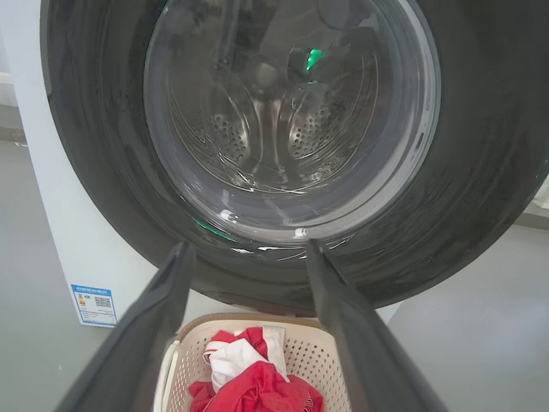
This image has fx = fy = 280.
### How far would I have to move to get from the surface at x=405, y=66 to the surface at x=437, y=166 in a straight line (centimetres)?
Straight line: 12.3 cm.

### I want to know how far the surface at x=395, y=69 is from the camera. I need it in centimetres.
Looks like 31.8 cm.

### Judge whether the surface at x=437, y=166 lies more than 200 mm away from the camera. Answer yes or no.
Yes

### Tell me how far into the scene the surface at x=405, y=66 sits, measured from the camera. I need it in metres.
About 0.312 m from the camera.

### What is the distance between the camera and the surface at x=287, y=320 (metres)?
About 0.487 m.

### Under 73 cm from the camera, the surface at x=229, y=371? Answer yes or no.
Yes

